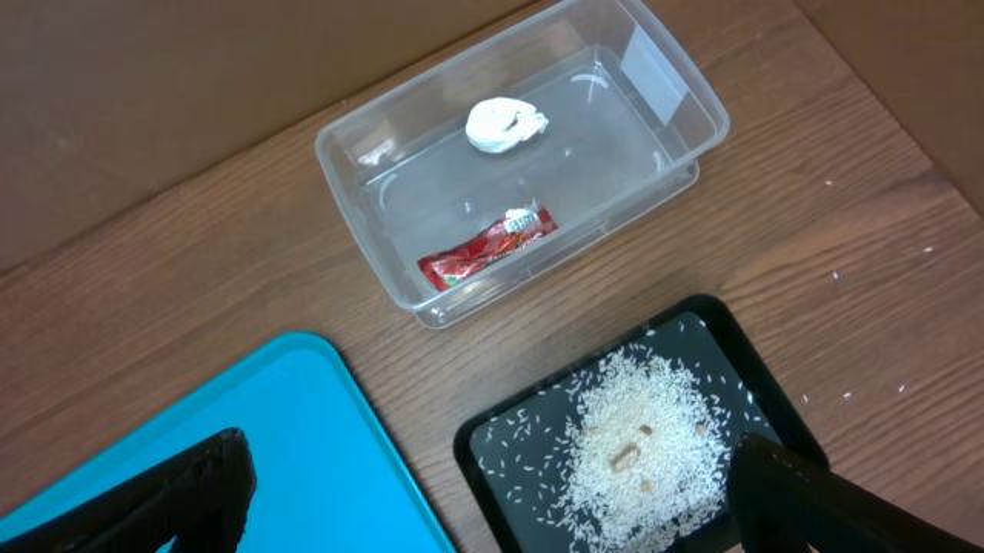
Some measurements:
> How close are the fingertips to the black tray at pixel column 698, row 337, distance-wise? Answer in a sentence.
It measures 42.6 centimetres.
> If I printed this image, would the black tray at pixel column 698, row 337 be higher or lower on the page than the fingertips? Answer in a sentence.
The black tray at pixel column 698, row 337 is higher in the image.
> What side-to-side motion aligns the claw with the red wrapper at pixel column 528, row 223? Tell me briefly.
3.7 centimetres right or so.
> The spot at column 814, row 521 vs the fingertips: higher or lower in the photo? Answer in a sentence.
The spot at column 814, row 521 is lower in the photo.
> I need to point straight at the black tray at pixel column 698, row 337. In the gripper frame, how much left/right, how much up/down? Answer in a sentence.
Move 19.7 centimetres right and 17.8 centimetres down.
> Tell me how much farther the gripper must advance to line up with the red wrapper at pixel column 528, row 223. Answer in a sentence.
The red wrapper at pixel column 528, row 223 is 39.6 centimetres ahead.
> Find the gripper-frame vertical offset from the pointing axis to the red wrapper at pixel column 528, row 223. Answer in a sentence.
Move 8.7 centimetres down.
